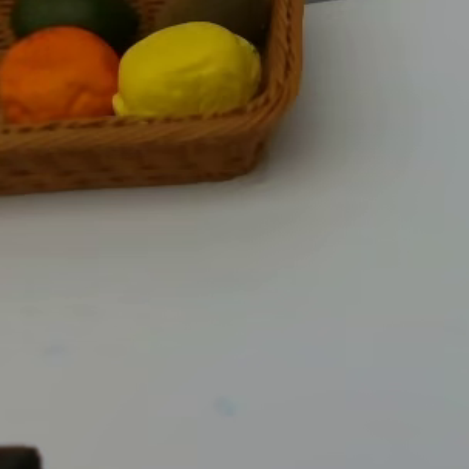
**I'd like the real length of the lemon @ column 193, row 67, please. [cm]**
8.1 centimeters

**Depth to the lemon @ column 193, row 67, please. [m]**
0.521 meters

